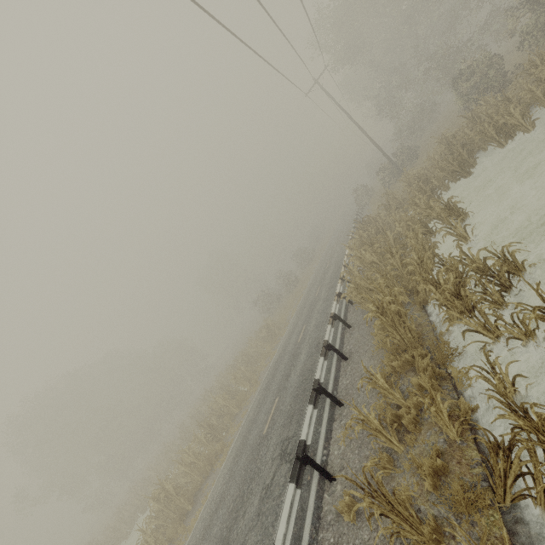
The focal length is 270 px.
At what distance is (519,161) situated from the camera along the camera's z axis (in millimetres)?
10352

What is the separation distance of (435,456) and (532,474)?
4.04ft

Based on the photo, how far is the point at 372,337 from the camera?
9078 millimetres

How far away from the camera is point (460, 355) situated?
5738 millimetres

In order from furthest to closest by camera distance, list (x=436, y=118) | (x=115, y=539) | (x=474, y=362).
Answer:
(x=436, y=118)
(x=115, y=539)
(x=474, y=362)

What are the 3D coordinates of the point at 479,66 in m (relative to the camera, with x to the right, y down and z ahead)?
(11.88, -11.78, 15.61)

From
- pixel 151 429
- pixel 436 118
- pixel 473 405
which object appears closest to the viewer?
pixel 473 405

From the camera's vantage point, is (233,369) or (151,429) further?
(151,429)

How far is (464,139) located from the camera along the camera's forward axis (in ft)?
42.9

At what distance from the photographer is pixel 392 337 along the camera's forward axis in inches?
274

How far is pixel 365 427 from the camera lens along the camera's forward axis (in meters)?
5.00

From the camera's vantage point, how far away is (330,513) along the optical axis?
536 cm

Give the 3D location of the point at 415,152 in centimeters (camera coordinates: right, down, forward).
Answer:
(1331, -1110, 2528)

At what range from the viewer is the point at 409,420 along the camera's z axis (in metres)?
5.16

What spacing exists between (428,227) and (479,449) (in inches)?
354

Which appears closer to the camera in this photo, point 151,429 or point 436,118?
point 436,118

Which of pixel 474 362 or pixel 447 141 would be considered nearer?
pixel 474 362

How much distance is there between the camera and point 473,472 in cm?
393

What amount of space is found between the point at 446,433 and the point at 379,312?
267cm

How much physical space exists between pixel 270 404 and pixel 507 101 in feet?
53.9

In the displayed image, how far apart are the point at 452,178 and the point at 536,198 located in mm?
5778
